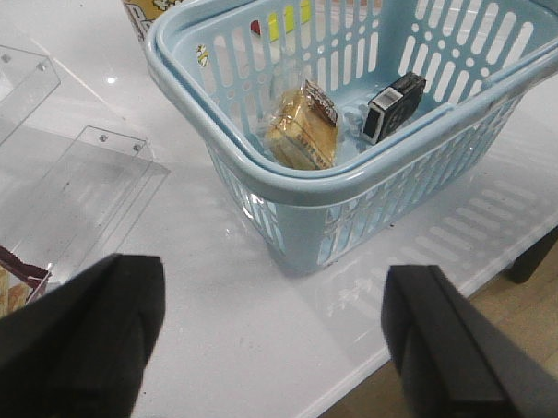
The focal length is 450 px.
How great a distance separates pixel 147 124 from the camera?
55.8cm

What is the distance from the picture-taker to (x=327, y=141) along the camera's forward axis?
0.467 m

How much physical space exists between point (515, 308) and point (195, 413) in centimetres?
111.7

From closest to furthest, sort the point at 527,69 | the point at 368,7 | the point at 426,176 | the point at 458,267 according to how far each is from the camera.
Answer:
1. the point at 527,69
2. the point at 426,176
3. the point at 458,267
4. the point at 368,7

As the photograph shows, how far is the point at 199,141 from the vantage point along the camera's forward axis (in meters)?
0.536

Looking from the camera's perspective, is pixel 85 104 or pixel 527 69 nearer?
pixel 527 69

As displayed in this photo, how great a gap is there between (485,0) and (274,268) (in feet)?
1.037

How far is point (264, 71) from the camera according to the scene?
452 millimetres

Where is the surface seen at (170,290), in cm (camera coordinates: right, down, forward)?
(-10.3, 7.6, 43.2)

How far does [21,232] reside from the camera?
0.477 m

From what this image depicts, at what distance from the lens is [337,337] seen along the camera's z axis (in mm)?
400

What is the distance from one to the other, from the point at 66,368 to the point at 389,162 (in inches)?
9.02

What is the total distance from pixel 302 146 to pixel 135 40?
0.377m

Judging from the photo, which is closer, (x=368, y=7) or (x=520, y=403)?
(x=520, y=403)

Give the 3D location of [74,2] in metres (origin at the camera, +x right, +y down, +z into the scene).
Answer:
(-0.331, -0.334, 0.721)

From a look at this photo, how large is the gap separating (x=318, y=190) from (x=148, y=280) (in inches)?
6.68

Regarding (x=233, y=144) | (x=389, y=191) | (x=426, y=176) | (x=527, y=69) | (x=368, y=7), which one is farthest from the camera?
(x=368, y=7)

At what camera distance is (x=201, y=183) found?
0.500 metres

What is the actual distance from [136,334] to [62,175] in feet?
1.580

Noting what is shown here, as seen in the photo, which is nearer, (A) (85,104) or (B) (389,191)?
(B) (389,191)

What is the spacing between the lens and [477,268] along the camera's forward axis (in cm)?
42.9

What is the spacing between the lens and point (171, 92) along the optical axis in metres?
0.323

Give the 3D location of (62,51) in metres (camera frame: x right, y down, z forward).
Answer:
(-0.314, -0.229, 0.650)
